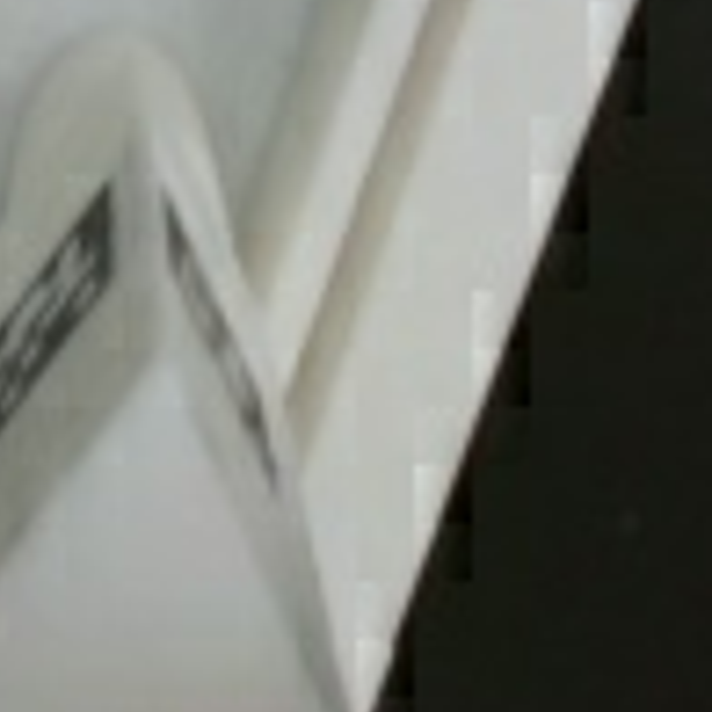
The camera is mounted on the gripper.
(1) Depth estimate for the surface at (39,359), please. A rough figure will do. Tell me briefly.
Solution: Estimated at 11 cm.
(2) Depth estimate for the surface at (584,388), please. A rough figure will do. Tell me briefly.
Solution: Estimated at 21 cm.
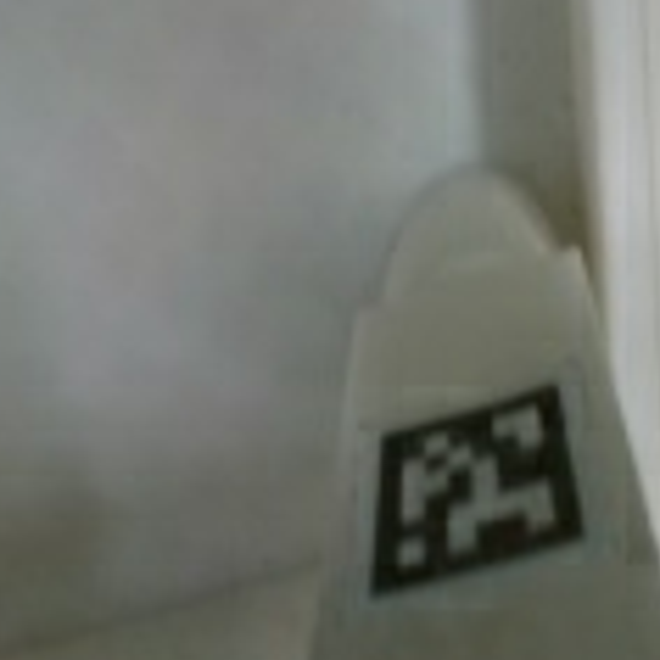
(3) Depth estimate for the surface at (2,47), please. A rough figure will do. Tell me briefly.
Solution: Estimated at 15 cm.
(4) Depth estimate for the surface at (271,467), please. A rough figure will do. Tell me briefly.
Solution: Estimated at 16 cm.
